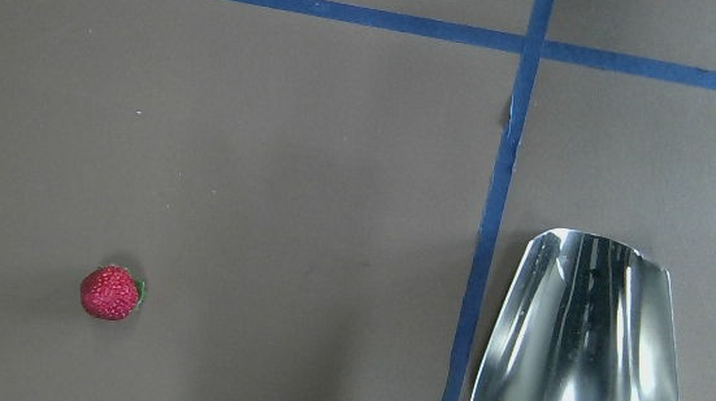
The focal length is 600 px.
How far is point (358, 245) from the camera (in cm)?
34.3
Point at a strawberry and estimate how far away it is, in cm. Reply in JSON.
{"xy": [112, 291], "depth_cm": 33.7}
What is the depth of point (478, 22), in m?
0.336
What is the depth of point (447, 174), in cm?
33.7
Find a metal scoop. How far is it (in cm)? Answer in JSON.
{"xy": [573, 393], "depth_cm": 30.9}
